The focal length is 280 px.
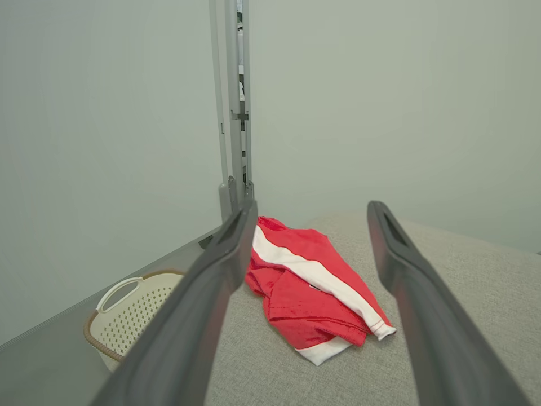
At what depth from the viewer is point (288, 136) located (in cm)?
96.4

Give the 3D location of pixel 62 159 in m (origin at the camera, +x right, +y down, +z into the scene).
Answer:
(-0.446, -0.094, 0.629)

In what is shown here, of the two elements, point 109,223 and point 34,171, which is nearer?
point 34,171

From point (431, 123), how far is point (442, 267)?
1.584 feet

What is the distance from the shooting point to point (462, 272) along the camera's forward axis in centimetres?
36.5

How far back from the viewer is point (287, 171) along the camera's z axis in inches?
40.16

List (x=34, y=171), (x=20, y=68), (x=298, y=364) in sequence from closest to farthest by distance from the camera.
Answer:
(x=298, y=364)
(x=20, y=68)
(x=34, y=171)

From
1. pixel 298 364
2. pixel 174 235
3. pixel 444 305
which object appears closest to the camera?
pixel 444 305

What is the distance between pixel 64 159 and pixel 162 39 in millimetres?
380

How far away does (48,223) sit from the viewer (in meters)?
0.64

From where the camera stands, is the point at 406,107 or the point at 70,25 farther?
the point at 406,107

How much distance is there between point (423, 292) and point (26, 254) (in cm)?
78.7

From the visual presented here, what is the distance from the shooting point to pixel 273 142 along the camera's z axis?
101.2 cm

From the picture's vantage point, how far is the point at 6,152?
554 millimetres

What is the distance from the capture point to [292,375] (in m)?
0.27

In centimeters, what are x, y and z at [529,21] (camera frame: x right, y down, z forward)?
(56.8, -40.1, 50.9)

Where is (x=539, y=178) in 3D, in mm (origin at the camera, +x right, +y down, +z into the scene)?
(665, -60, 593)

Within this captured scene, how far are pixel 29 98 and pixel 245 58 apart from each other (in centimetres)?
60.9

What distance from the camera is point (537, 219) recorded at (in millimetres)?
624

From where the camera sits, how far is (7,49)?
1.672ft

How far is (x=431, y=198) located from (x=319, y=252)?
552 mm

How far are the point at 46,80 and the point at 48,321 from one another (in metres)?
0.54
